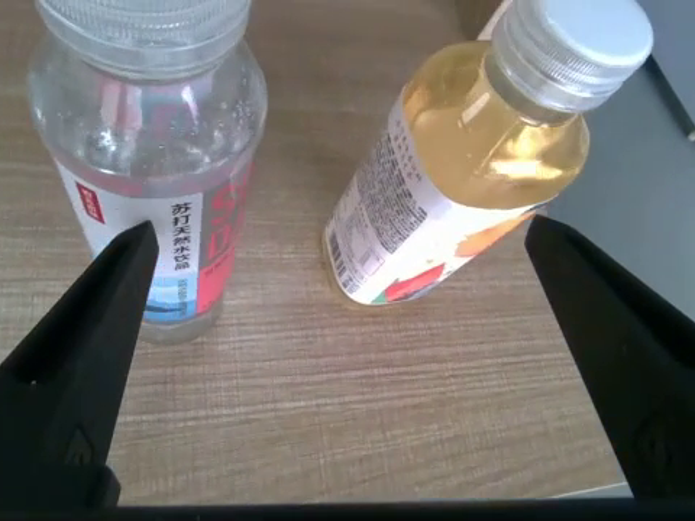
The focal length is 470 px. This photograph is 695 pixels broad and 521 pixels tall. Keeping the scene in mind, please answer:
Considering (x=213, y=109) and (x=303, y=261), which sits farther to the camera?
(x=303, y=261)

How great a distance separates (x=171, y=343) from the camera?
230mm

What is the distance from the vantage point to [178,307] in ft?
0.579

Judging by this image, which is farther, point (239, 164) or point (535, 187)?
point (535, 187)

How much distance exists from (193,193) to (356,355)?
7.09 inches

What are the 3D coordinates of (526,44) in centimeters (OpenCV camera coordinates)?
(5.0, -6.1, 13.8)

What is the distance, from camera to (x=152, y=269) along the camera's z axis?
4.52 inches

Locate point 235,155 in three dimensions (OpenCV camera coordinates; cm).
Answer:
(-2.7, -2.5, 11.0)

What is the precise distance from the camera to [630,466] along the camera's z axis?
88 millimetres

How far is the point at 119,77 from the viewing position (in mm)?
82

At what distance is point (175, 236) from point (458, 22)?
0.386m

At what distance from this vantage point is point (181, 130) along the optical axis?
9.5 cm

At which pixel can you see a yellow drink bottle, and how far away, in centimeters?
[462,172], 16.7 centimeters

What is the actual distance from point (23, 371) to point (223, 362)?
176 millimetres

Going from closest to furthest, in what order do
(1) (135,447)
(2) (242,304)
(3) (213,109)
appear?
(3) (213,109), (1) (135,447), (2) (242,304)

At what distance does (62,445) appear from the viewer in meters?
0.067

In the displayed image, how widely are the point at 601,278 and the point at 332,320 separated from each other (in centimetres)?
18.7

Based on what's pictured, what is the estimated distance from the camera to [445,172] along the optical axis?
0.169 meters

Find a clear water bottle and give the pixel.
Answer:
[154, 159]
